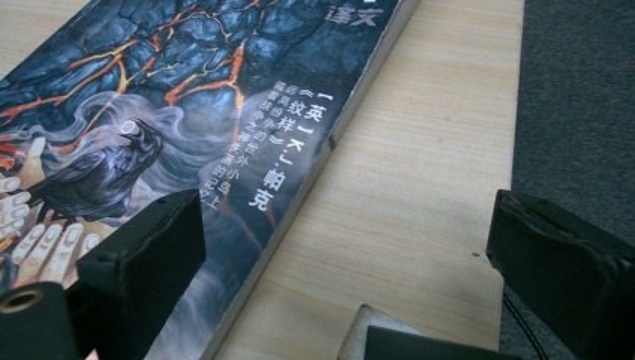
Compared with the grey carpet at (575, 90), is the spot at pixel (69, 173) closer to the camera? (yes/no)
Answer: yes
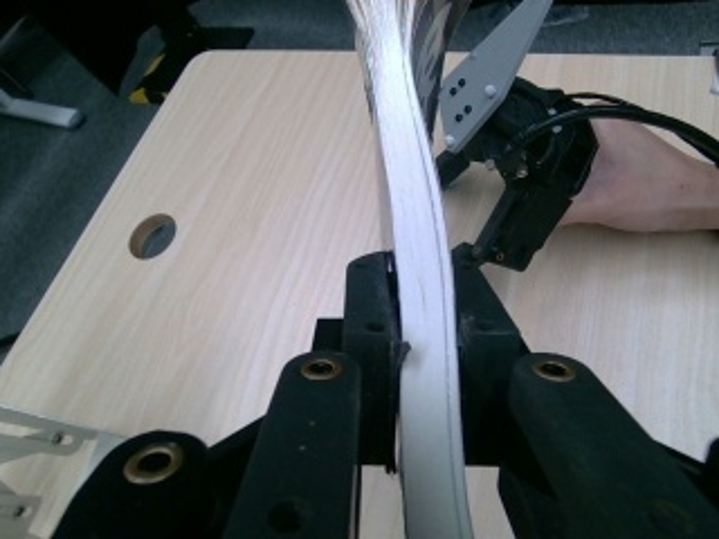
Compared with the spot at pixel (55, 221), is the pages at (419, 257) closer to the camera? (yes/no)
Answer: yes
